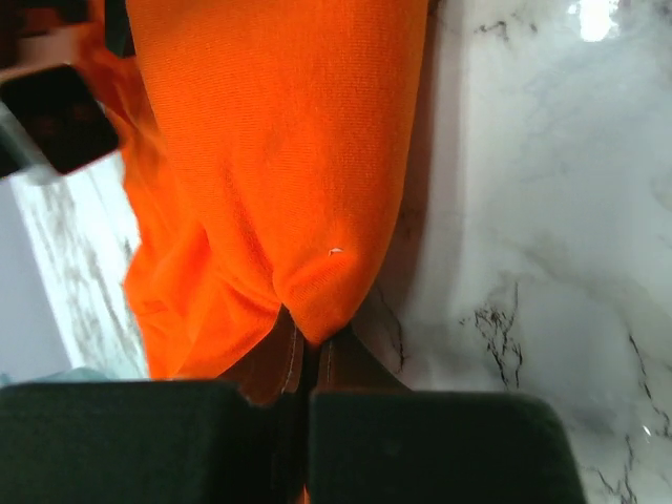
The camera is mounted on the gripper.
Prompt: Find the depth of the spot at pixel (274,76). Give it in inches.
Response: 4.3 in

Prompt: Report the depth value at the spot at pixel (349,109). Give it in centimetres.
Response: 10.3 cm

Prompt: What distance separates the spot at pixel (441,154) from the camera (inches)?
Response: 4.5 in

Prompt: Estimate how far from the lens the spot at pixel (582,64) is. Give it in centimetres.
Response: 8.7 cm

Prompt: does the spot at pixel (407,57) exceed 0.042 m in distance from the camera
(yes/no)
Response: Yes

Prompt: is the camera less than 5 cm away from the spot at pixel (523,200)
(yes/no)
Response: No

